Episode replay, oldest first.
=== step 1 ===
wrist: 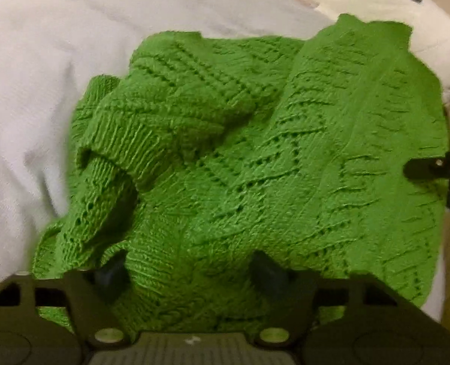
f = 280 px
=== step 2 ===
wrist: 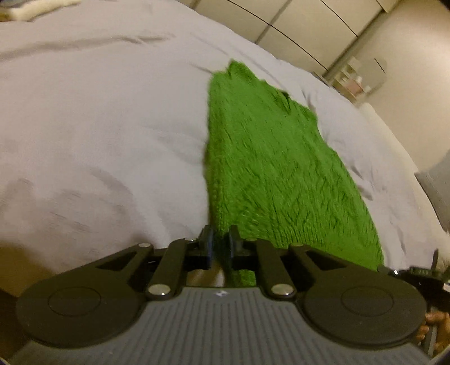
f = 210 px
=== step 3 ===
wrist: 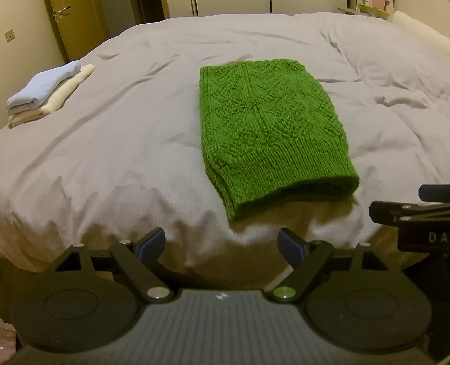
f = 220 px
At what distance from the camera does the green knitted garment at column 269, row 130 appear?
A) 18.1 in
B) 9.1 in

B

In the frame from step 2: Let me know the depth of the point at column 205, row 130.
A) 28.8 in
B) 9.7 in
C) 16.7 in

B

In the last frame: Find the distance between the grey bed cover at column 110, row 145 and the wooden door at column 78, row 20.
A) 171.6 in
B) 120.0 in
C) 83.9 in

C

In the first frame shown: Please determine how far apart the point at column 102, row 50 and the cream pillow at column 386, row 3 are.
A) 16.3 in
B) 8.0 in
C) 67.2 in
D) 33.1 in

A

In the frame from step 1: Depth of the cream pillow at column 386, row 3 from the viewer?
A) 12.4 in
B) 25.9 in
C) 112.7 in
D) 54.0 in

A

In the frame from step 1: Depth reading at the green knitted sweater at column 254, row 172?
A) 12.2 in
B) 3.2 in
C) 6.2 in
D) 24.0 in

C

